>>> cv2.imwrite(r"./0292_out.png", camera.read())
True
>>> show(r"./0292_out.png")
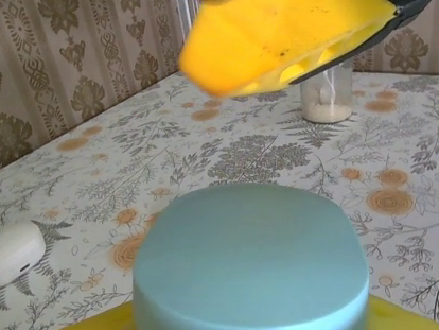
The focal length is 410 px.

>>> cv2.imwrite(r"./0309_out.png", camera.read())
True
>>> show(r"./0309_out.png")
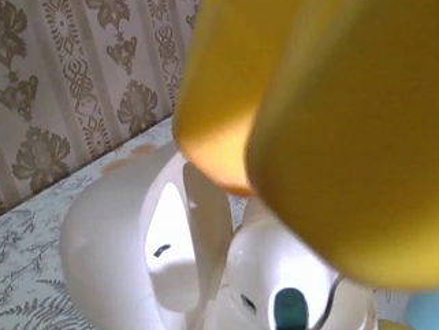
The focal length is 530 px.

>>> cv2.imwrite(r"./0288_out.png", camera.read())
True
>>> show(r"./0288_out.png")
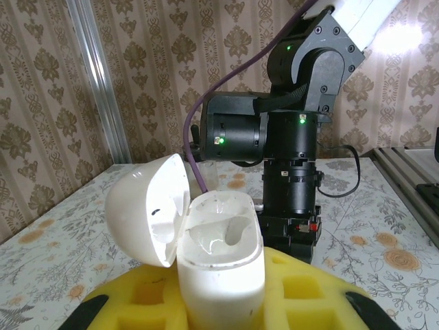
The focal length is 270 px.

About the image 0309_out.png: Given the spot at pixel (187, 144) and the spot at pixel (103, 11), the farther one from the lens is the spot at pixel (103, 11).
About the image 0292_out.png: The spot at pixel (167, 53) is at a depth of 0.793 m.
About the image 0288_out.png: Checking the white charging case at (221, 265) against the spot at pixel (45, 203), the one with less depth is the white charging case at (221, 265).
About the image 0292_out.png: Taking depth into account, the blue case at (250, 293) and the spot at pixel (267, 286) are 0.003 m apart.
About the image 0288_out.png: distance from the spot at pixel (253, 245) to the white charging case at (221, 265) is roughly 0.009 m
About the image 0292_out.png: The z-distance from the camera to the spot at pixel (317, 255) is 0.068 m.
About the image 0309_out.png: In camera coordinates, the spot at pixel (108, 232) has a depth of 0.059 m.
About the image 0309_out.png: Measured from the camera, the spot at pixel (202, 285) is 0.066 m away.
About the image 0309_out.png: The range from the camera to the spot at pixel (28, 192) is 0.571 m.
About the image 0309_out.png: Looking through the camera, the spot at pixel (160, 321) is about 0.059 m away.
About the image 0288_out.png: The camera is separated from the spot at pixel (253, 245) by 0.060 m.
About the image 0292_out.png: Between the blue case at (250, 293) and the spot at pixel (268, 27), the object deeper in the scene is the spot at pixel (268, 27).
